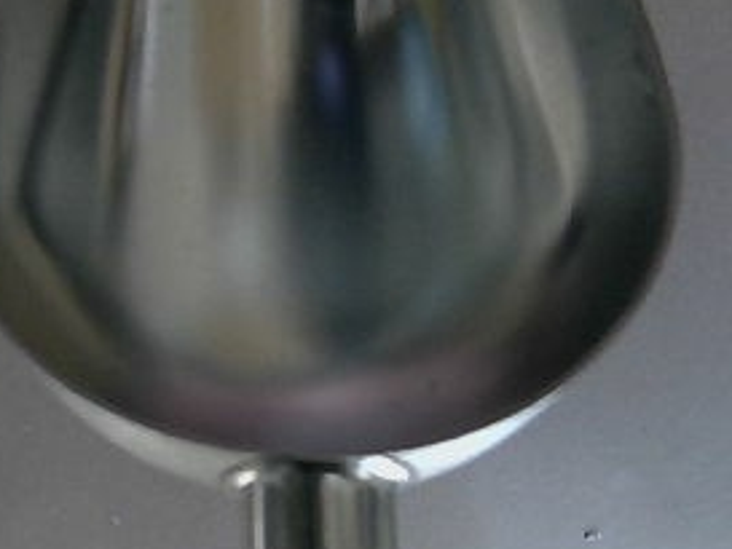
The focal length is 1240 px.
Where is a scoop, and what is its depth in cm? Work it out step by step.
Location: (304, 143)
Opposite edges: (12, 332), (607, 332)
Size in the image = 607 − 12 = 595 px
True size ≈ 5.7 cm
Distance from the camera = focal length × true size ÷ size in the image = 1240 × 5.7 ÷ 595 = 11.9 cm
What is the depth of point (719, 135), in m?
0.389
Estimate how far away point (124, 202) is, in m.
0.113
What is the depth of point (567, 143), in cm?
11.7
